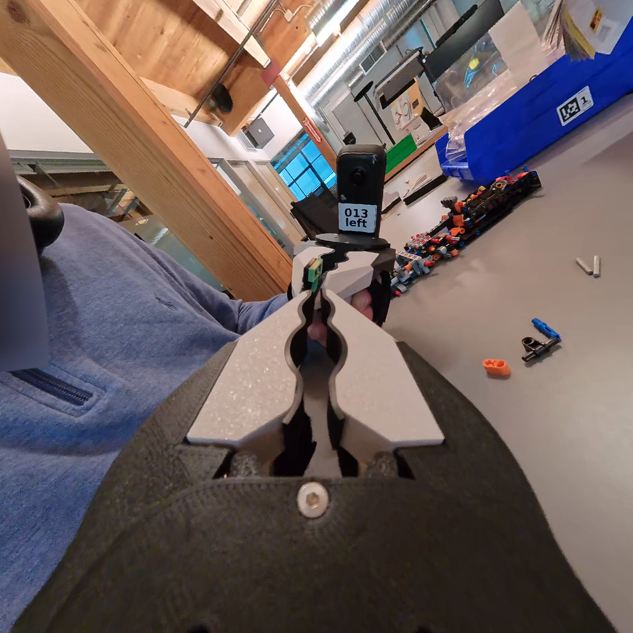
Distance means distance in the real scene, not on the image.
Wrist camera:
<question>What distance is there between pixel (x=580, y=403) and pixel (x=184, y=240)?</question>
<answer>It comes to 884 mm.</answer>
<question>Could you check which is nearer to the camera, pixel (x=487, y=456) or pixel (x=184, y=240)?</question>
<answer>It's pixel (x=487, y=456).</answer>
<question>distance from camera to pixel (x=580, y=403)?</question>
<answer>Around 145 mm.</answer>
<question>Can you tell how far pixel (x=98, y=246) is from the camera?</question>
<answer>Somewhere near 301 mm.</answer>
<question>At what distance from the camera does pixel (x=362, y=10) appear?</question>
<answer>Roughly 4594 mm from the viewpoint.</answer>
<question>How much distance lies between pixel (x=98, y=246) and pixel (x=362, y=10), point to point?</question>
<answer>About 6840 mm apart.</answer>
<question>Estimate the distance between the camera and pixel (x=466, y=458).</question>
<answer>60 mm.</answer>
